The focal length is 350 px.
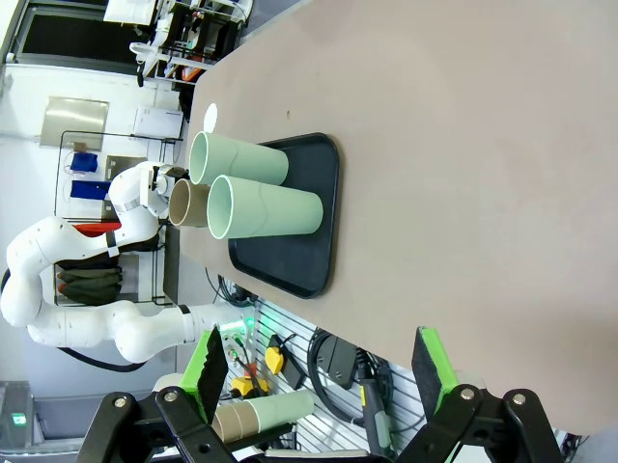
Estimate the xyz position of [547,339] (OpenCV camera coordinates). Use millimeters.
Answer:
(230, 95, 275)

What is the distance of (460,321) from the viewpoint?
355 mm

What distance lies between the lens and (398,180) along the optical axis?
16.73 inches

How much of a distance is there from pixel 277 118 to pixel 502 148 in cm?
44.8

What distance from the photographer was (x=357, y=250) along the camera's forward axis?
18.91 inches

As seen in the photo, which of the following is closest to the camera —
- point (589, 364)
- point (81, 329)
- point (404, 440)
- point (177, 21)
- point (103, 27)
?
point (589, 364)

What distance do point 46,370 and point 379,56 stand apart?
4810 mm

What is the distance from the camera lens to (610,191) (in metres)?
0.226

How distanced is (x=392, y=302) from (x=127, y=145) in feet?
13.760

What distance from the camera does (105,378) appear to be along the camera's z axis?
12.318ft

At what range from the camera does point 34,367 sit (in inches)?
124.65

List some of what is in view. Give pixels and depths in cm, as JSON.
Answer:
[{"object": "tray", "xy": [309, 260], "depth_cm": 56.3}]

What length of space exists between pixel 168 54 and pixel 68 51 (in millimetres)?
1927

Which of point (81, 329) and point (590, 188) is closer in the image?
point (590, 188)

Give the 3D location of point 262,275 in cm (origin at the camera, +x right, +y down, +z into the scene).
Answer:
(-9.2, 6.5, 66.3)

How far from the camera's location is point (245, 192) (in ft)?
1.460

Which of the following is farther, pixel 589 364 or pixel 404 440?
pixel 404 440

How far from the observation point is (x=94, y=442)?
0.239 feet
